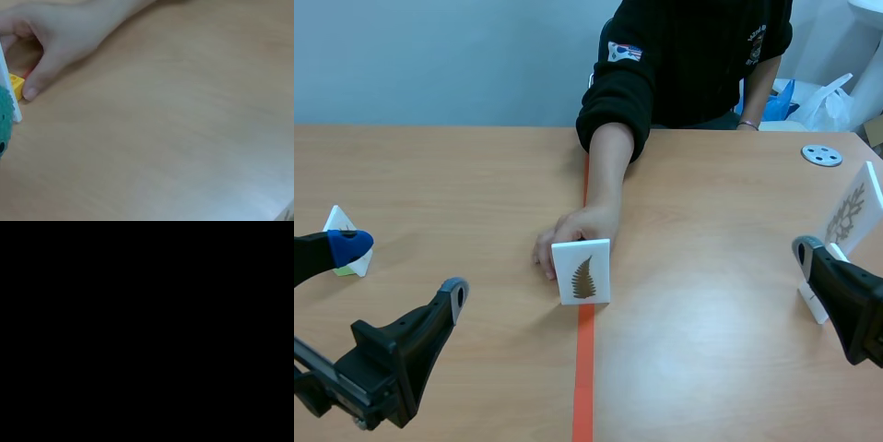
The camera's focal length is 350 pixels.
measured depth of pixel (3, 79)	0.328 m
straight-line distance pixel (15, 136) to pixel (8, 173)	0.039 m
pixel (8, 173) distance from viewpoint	0.340 m
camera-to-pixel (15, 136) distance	0.363 m
